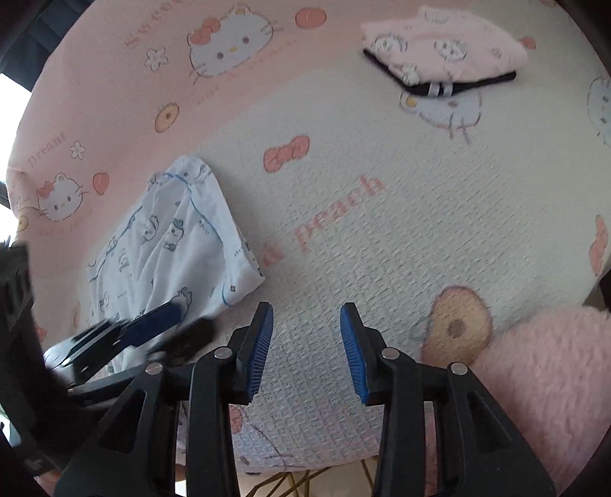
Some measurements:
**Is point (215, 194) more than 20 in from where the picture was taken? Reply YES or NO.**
NO

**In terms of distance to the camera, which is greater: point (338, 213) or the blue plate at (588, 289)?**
No blue plate in view, so I can't say.

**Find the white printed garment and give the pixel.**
(168, 245)

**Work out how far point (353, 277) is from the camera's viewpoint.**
about 6.7 in

